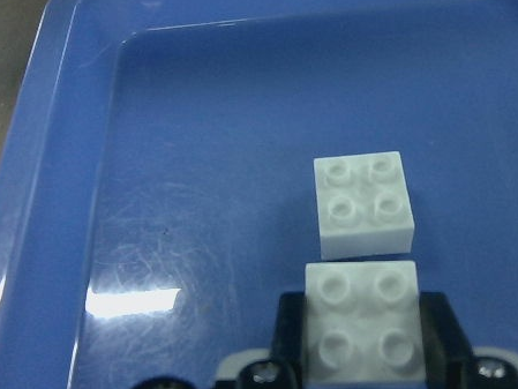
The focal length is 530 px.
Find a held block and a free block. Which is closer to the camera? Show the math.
Held block: at (362, 323), depth ≈ 14.4 cm
Free block: at (362, 202), depth ≈ 18.4 cm
Depths: 14.4 < 18.4
Answer: held block
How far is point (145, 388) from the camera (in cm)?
10.6
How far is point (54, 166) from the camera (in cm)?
19.9
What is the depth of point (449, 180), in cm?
21.1
